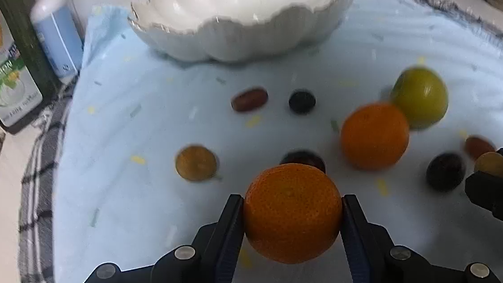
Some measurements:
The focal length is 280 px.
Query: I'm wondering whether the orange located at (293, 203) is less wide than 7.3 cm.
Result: Yes.
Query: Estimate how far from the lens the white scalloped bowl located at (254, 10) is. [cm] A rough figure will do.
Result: Estimated at 37 cm.
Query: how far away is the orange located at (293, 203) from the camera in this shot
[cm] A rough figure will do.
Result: It's 10 cm away.
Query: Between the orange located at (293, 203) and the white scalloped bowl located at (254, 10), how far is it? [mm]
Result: Close to 346 mm.
